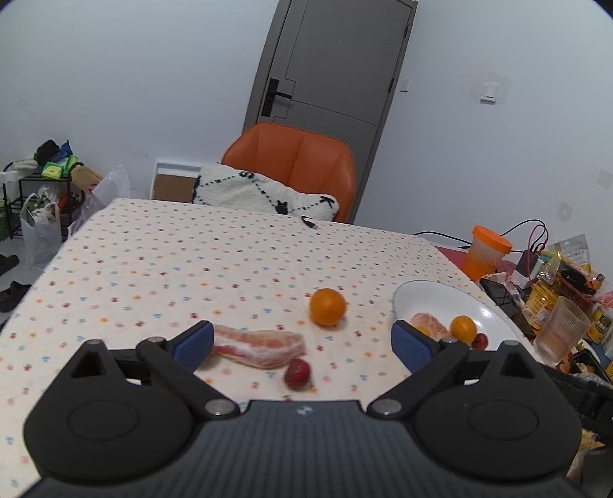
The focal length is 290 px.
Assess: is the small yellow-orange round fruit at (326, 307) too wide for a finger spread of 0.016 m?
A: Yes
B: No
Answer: A
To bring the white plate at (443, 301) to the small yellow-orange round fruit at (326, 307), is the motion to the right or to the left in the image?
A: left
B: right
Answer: A
